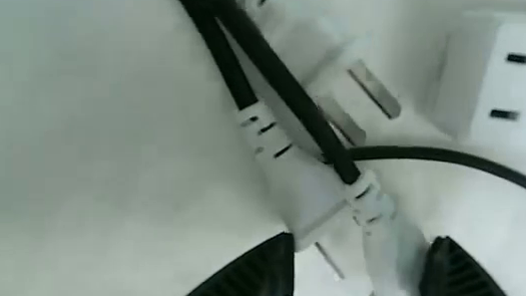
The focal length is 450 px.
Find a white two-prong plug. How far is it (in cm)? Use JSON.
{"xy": [314, 47], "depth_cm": 11.4}
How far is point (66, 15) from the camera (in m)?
0.11
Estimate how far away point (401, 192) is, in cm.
13.0
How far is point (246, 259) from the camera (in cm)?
11.5
